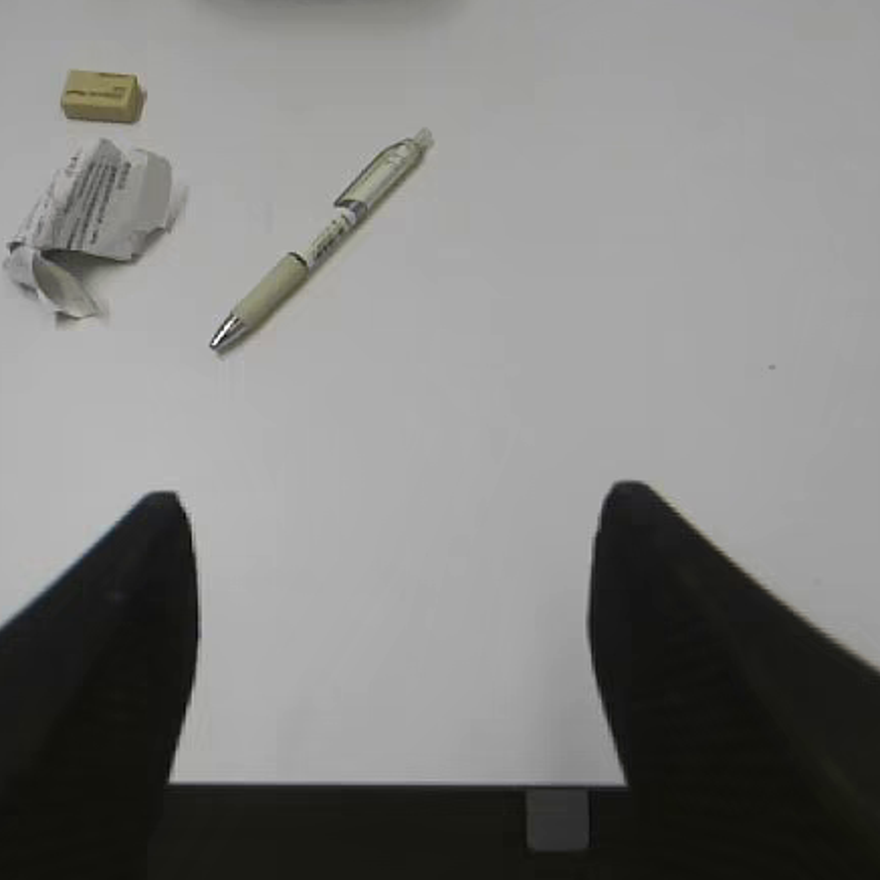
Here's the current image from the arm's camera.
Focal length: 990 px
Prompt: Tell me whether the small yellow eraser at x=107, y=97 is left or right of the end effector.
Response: left

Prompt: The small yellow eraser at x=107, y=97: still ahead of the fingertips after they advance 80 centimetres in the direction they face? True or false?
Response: false

